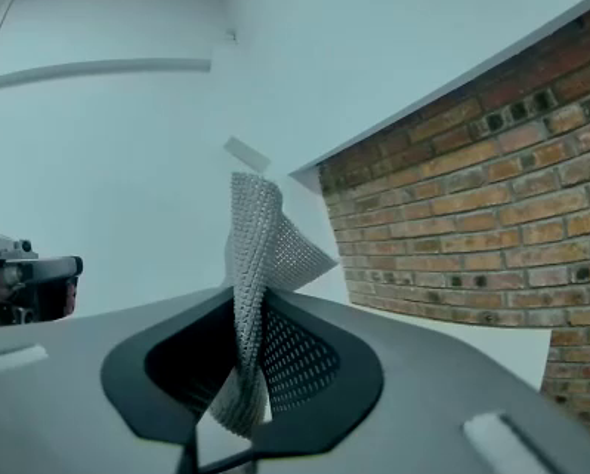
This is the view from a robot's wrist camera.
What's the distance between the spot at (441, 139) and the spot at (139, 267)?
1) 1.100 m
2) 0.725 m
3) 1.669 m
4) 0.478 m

1) 1.100 m

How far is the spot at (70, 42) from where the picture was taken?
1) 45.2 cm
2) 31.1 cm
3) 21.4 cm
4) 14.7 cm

1) 45.2 cm

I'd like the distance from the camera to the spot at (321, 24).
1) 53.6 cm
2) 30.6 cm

1) 53.6 cm

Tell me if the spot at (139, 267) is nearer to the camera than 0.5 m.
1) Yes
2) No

2) No

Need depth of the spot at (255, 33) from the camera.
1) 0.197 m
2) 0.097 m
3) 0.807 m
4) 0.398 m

3) 0.807 m

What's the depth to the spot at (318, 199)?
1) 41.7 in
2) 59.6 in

1) 41.7 in

